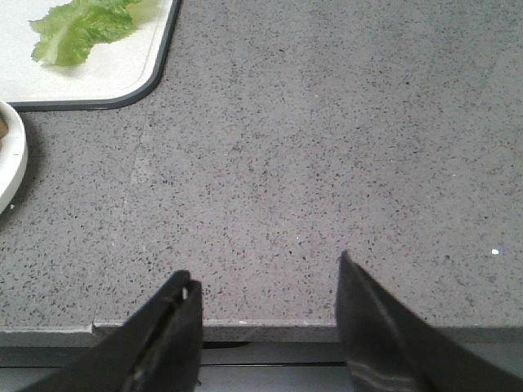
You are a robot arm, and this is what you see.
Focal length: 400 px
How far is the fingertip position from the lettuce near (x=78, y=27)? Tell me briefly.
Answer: Distance from the fingertips to the lettuce near (x=78, y=27): 402 millimeters.
